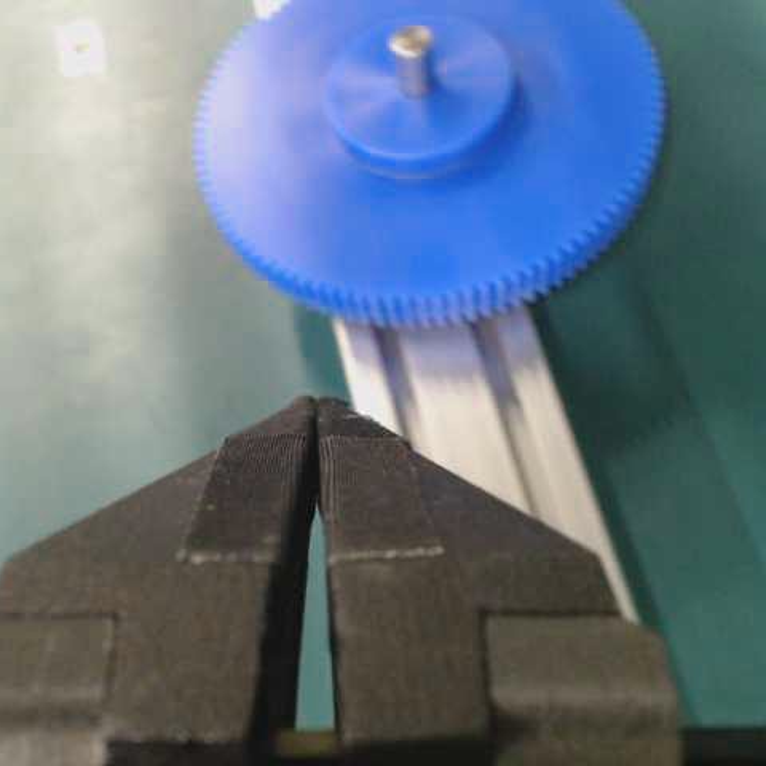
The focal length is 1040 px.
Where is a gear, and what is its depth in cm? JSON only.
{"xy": [393, 203], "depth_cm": 30.7}
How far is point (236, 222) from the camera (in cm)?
31.4
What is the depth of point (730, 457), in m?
0.306
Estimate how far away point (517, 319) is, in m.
0.312
